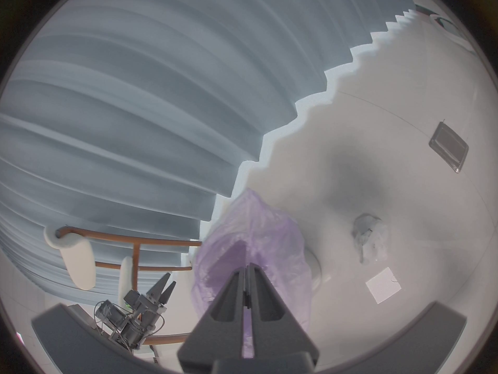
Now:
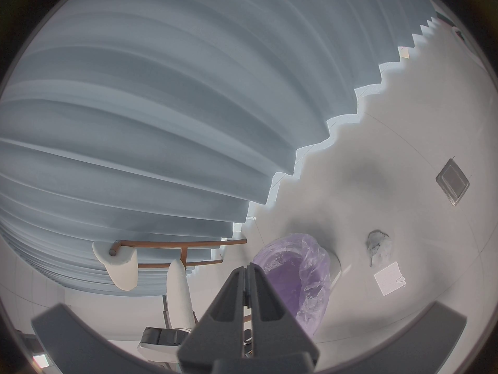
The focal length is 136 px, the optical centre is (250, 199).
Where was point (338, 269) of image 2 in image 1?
[318, 272]
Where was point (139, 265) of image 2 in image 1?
[97, 263]
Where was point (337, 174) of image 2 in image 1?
[311, 155]
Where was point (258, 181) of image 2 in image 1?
[220, 168]
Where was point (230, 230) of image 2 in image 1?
[197, 230]
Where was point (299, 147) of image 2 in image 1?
[266, 132]
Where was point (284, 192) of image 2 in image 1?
[252, 182]
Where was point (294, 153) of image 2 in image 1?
[261, 138]
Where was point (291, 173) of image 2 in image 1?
[257, 160]
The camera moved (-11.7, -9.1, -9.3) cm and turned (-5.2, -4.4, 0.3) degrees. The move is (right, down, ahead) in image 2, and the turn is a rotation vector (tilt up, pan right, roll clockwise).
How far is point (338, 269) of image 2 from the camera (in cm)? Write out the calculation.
Match in image 1: (318, 272)
Lens distortion: too large to triangulate
Estimated depth ≈ 41.7 cm
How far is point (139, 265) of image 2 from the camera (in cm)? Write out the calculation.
Match in image 1: (97, 263)
Lens distortion: too large to triangulate
Estimated depth ≈ 58.8 cm
